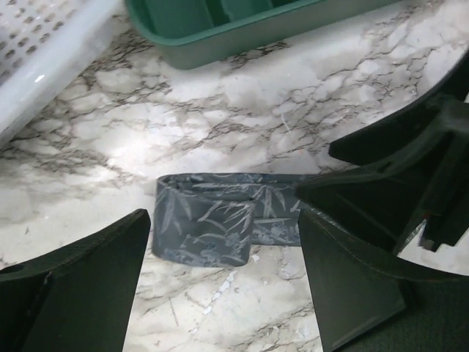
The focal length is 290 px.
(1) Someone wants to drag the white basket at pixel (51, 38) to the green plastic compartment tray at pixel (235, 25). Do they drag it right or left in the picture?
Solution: right
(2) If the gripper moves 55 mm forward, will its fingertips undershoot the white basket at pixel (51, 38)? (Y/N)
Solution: Y
